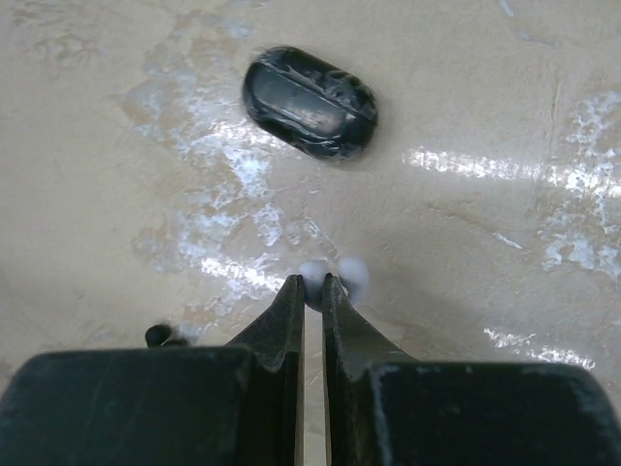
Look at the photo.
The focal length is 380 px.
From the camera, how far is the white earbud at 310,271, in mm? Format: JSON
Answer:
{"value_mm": 144}
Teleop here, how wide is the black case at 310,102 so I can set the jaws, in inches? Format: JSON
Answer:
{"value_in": 1.5}
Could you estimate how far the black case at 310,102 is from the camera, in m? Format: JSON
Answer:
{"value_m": 0.163}
